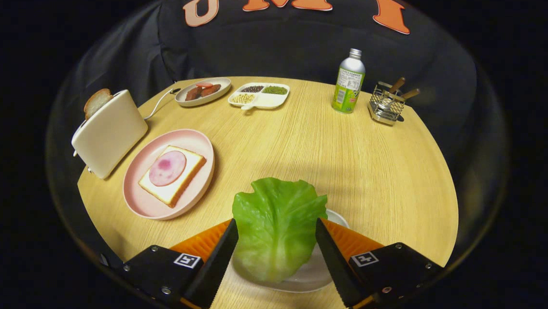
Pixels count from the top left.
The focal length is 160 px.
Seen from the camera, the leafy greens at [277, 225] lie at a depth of 131 mm.
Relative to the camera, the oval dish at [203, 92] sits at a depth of 460 mm.
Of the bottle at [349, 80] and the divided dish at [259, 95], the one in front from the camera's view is the bottle.
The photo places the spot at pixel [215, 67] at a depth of 730 mm.
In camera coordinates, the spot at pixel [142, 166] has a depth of 240 mm.
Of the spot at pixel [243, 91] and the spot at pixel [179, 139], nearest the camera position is the spot at pixel [179, 139].
